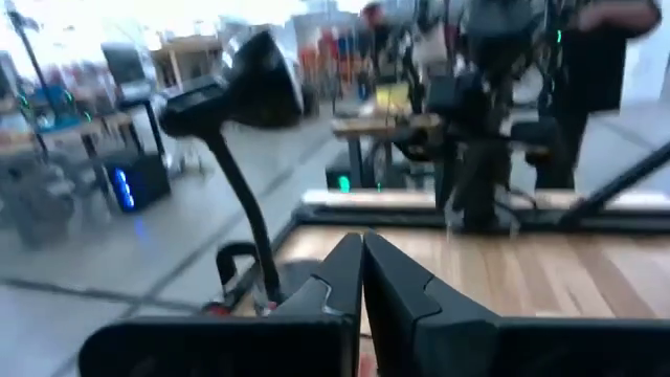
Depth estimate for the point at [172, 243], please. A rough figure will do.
9ft

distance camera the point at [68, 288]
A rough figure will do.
7ft

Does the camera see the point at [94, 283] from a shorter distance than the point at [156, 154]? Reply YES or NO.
YES

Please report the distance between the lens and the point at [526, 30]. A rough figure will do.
1ft

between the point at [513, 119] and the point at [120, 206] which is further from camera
the point at [120, 206]

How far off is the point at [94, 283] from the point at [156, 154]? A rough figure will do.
5ft

